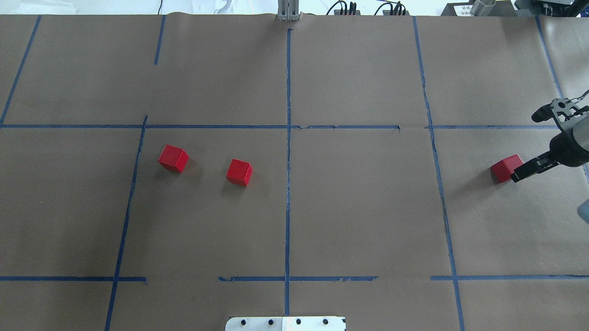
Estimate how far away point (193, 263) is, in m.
0.766
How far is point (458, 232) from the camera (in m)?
0.796
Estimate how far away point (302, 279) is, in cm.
75.9
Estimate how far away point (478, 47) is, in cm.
99.7
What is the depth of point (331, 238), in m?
0.791
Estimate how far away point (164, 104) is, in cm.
92.2
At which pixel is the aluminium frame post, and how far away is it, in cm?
(288, 10), 99.3 cm
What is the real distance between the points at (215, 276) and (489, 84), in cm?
92.7
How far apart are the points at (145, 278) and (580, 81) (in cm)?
132.4
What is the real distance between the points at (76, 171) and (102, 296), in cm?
33.4
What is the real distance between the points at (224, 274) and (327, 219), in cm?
28.0
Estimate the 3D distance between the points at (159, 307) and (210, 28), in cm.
81.1
